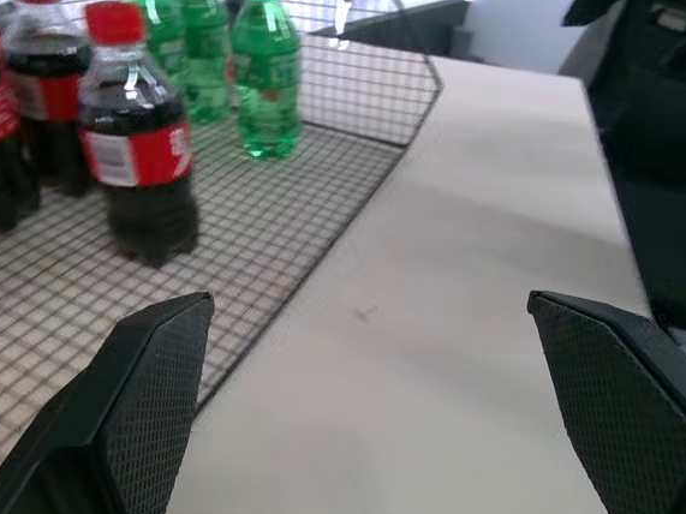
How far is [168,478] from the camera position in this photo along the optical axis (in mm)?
75

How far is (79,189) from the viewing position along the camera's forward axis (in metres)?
0.365

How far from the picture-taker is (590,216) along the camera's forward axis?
0.418 metres

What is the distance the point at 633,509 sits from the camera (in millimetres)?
70

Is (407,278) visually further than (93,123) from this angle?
Yes

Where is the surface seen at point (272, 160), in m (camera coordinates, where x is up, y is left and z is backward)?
(0.092, 0.068, -0.450)

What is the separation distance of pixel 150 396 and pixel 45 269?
28.9 centimetres

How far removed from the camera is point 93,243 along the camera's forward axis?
329 millimetres

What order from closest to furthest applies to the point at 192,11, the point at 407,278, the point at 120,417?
the point at 120,417
the point at 407,278
the point at 192,11

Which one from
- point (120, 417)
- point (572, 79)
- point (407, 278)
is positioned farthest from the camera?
point (572, 79)

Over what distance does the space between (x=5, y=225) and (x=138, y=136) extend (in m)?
0.141

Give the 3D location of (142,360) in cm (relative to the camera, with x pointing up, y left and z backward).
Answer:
(-1.5, 3.0, -6.8)

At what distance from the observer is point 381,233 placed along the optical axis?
368 millimetres

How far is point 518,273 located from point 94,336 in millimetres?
282

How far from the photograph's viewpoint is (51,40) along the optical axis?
0.996ft

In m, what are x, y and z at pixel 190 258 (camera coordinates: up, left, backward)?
(-0.002, 0.107, -0.327)

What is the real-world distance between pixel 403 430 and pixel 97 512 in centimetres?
19.3

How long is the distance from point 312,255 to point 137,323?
0.264 metres

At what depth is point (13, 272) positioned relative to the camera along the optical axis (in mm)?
300

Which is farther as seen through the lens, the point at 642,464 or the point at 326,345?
the point at 326,345

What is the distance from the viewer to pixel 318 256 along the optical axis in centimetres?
34.0

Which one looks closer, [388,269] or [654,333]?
[654,333]

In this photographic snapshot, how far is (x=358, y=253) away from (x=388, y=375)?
0.356 feet
